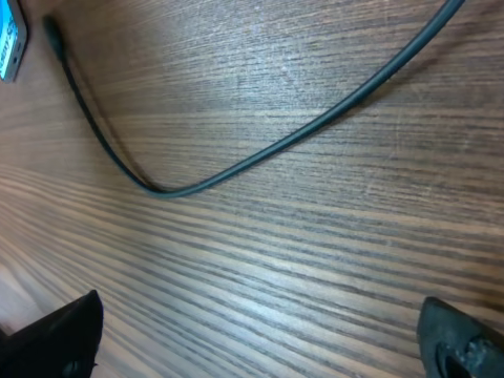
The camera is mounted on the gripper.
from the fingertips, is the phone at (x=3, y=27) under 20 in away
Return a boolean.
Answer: true
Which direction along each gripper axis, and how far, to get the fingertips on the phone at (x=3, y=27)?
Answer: left by 8.2 in; up by 3.0 in; forward by 9.0 in
